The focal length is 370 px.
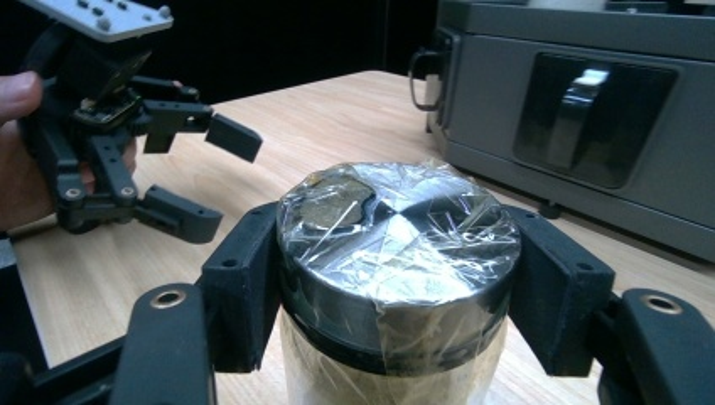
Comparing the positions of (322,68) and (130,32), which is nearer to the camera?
(130,32)

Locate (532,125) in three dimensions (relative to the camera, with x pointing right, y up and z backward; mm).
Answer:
(119, 52, -249)

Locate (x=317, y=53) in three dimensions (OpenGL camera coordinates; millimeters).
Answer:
(-134, 512, -1259)

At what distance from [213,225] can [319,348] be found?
156mm

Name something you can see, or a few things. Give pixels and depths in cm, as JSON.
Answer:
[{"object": "capped spice jar", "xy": [393, 253], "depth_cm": 7.3}]

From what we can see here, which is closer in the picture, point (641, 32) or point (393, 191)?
point (393, 191)

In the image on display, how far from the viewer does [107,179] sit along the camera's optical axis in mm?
189

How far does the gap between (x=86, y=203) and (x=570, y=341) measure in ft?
0.69

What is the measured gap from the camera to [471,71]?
10.55 inches

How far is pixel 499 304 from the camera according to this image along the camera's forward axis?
0.07 m

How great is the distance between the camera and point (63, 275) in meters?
0.22

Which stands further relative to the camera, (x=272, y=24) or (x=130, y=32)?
(x=272, y=24)

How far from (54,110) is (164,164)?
6.28 inches

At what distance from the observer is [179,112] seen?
0.25 meters

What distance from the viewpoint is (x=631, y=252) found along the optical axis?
0.23 metres

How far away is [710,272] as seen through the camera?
8.40 inches

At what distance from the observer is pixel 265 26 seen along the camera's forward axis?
1.08 meters

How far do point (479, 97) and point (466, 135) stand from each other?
33 millimetres
